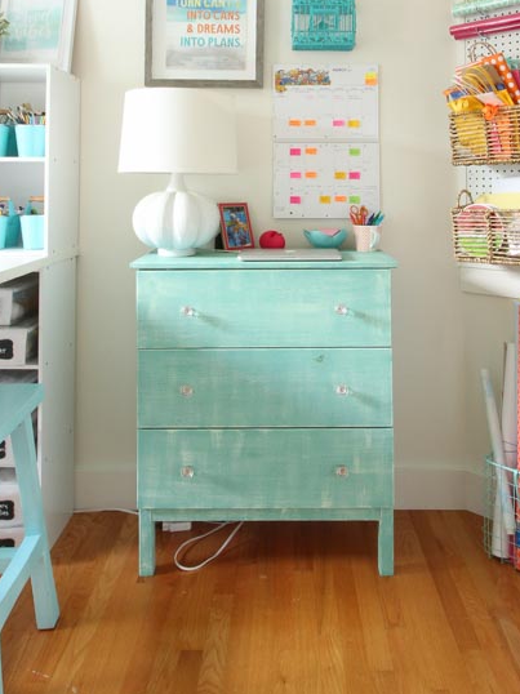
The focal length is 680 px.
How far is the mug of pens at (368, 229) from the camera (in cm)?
233.0
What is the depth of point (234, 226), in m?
2.475
